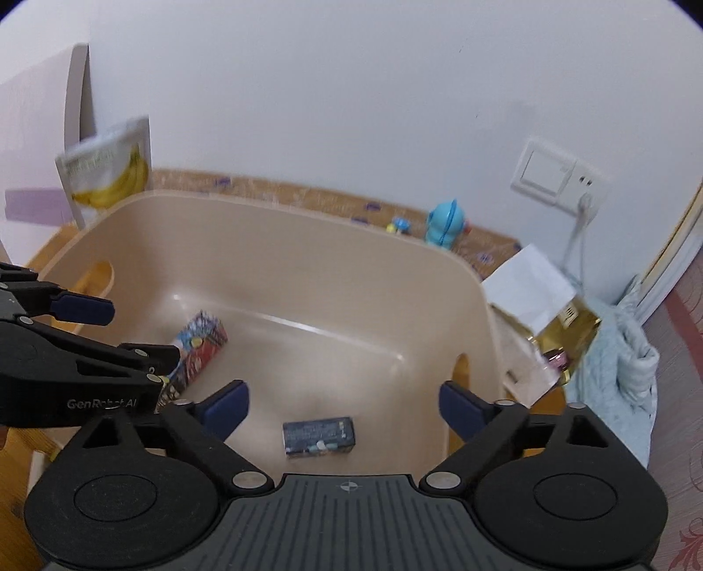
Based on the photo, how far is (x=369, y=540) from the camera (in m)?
0.04

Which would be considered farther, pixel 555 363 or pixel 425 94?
pixel 425 94

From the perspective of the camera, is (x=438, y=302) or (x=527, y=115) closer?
(x=438, y=302)

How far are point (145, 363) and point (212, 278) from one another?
0.583 feet

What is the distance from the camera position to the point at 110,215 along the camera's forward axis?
209mm

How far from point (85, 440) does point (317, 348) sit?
0.777ft

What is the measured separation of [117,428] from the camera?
67 millimetres

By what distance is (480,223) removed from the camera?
1.643 feet

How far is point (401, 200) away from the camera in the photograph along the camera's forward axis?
19.65 inches

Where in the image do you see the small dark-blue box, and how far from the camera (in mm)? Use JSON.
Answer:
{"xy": [318, 436], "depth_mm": 217}

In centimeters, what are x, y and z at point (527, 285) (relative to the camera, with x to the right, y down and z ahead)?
(18.6, -2.5, 30.4)

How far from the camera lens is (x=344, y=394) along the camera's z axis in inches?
10.54

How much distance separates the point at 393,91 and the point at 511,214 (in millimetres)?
269

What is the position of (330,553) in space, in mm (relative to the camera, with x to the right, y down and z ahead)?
(-3, 37, 40)

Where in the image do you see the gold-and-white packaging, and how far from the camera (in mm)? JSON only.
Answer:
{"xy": [545, 316], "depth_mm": 274}

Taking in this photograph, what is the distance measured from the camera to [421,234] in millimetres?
455

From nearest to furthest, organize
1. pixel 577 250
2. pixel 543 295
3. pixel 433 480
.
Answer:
pixel 433 480, pixel 543 295, pixel 577 250

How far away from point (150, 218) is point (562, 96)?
0.53 metres

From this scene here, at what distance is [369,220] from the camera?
0.46 meters
